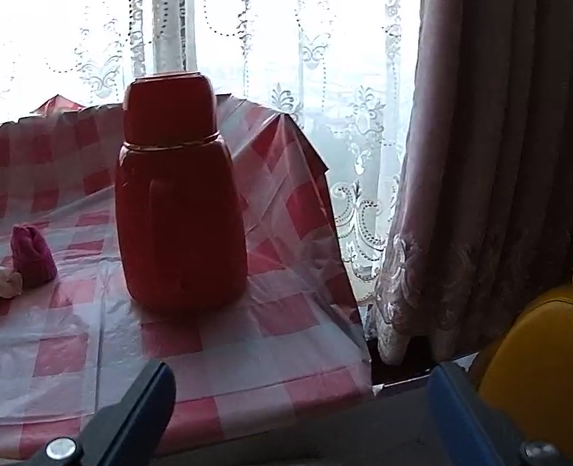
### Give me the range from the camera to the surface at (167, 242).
338 millimeters

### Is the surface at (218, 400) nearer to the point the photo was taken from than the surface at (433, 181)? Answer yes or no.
Yes

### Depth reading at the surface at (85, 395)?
288 millimeters

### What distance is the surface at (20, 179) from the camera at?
648 millimeters

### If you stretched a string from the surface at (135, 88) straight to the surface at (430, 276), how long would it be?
766 millimeters

